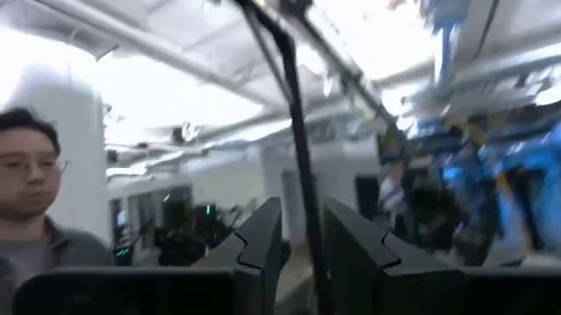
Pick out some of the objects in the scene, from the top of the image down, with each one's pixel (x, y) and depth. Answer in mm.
1. metal ceiling pipe: [146, 43]; 2048 mm
2. ceiling light: [384, 43]; 2570 mm
3. ceiling light: [328, 84]; 3326 mm
4. ceiling light: [145, 91]; 2772 mm
5. ceiling light: [254, 133]; 3981 mm
6. black pole: [308, 199]; 844 mm

